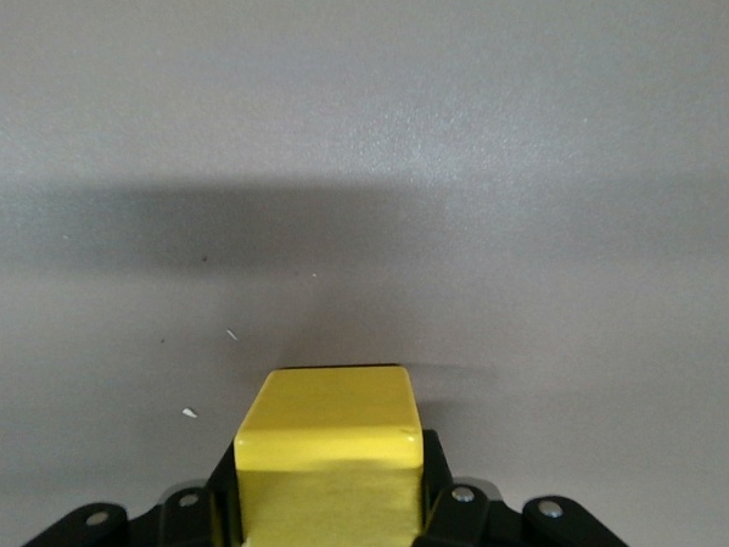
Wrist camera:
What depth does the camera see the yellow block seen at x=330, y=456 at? 12.3cm
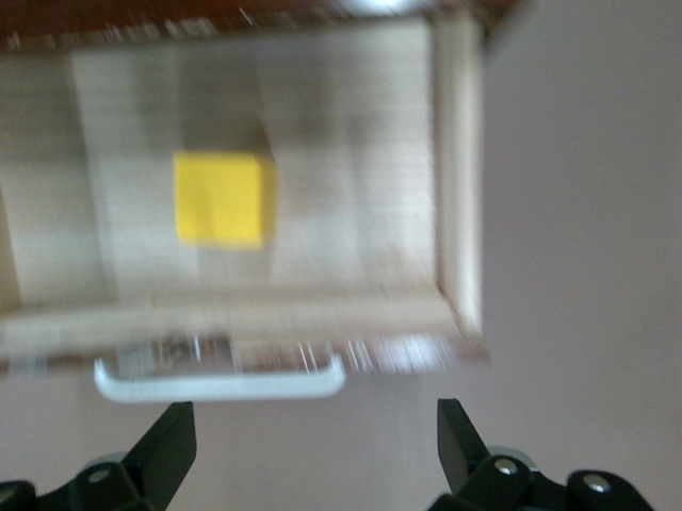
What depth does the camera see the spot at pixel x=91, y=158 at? 27.9cm
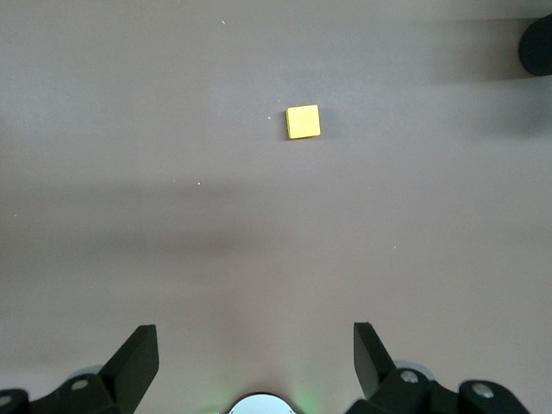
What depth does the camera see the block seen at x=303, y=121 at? 55.0cm
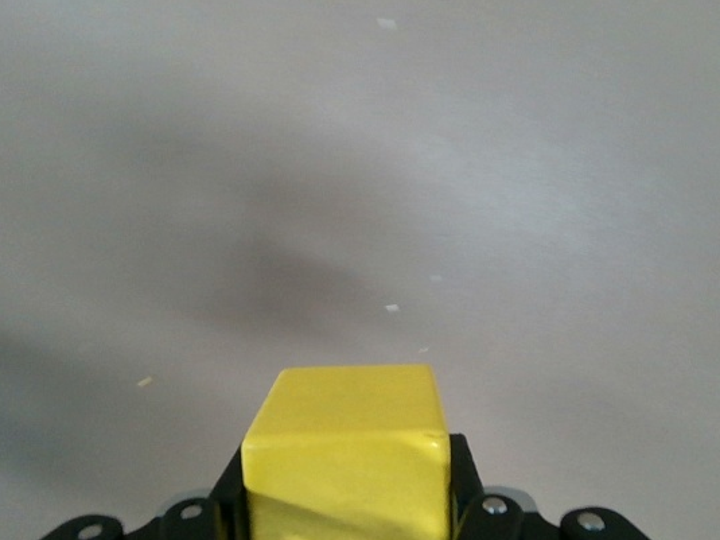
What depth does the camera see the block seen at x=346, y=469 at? 13.0cm
